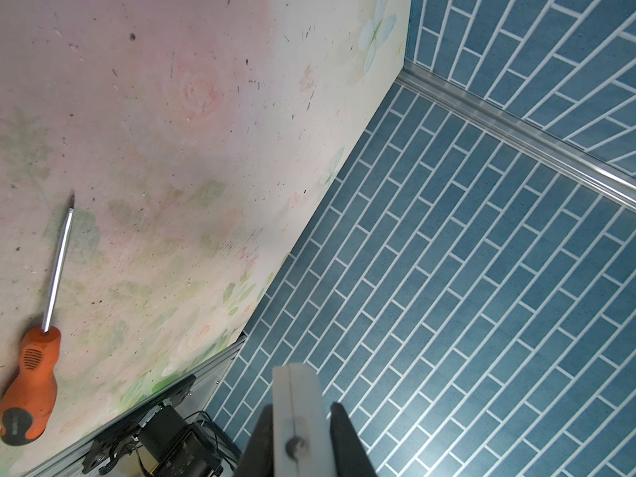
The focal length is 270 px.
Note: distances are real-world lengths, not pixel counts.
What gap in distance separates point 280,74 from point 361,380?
625 mm

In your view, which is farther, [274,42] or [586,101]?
[586,101]

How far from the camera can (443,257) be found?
0.624 metres

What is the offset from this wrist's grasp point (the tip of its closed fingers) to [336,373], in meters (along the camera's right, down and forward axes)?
(0.051, 0.263, 0.572)

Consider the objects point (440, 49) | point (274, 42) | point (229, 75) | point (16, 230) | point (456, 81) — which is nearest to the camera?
point (16, 230)

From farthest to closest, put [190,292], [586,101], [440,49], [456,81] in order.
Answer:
[456,81] > [440,49] > [586,101] > [190,292]

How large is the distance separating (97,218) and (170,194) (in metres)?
0.059

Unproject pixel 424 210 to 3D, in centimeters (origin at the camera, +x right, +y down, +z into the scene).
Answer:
(24.2, -5.6, 64.0)

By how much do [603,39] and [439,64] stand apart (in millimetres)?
256

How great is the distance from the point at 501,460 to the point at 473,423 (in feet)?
0.278

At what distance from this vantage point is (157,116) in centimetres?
18.2

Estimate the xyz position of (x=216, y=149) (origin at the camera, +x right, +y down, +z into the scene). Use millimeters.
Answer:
(-95, -75, 248)

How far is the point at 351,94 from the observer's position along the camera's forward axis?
0.447 m

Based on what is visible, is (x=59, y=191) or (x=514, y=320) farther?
(x=514, y=320)

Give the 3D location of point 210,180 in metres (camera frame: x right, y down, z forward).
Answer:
(-0.108, -0.052, 0.262)

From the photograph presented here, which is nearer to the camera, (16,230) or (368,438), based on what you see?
(16,230)

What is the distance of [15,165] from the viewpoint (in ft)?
0.423

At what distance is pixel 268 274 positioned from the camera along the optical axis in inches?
23.09

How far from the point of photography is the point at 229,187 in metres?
0.293

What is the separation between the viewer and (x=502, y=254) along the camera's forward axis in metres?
0.598

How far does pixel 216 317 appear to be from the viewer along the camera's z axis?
464 mm

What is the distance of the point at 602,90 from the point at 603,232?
0.272 meters

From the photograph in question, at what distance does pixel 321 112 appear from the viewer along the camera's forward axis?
38.9 cm

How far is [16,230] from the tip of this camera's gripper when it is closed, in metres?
0.184

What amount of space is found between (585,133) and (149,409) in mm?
864

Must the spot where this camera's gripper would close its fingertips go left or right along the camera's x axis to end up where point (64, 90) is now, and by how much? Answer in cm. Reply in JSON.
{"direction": "left", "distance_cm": 12.2}

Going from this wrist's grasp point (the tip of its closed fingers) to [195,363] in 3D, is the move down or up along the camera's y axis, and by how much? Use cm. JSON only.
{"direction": "down", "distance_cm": 17.6}
